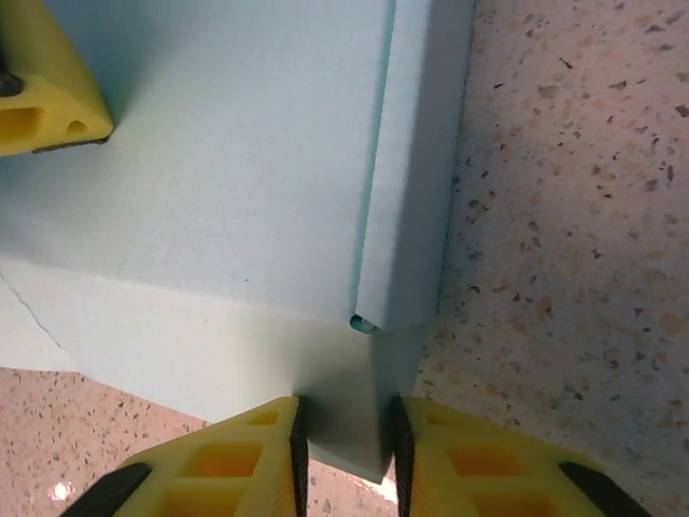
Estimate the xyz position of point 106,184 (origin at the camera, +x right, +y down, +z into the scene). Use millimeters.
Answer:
(-64, -21, 112)

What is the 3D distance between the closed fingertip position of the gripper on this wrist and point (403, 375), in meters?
0.01

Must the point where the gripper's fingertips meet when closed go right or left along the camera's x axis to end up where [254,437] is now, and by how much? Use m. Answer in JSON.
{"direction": "left", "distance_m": 0.017}

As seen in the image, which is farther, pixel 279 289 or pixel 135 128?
pixel 135 128

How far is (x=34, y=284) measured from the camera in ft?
0.44

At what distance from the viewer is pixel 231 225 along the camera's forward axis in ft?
0.30

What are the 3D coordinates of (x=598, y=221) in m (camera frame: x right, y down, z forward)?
(0.057, -0.009, 0.095)

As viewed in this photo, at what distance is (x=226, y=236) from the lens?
0.302ft

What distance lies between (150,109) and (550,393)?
11.9 cm

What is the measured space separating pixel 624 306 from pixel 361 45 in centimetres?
7.8

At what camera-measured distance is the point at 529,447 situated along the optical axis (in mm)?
67

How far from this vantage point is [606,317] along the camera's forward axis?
0.09 meters

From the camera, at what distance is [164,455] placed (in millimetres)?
66

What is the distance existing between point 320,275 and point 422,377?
47 millimetres

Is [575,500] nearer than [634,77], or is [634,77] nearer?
[575,500]

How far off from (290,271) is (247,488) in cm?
4.0

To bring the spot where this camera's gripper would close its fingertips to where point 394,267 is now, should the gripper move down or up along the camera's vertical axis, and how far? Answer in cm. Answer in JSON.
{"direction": "up", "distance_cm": 3.4}

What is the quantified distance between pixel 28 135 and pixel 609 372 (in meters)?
0.14

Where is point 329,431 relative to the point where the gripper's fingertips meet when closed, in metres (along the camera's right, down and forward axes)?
(-0.005, 0.002, -0.001)

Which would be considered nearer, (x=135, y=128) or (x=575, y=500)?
(x=575, y=500)

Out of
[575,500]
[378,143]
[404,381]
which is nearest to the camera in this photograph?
[575,500]

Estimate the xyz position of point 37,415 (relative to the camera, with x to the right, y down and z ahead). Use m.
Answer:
(-0.138, 0.068, 0.187)

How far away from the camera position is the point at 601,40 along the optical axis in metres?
0.10

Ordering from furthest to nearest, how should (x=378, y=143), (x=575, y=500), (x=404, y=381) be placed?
(x=404, y=381)
(x=378, y=143)
(x=575, y=500)

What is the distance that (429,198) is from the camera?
9.0cm

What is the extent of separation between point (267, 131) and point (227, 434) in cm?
5.9

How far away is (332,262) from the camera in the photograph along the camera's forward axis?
80 mm
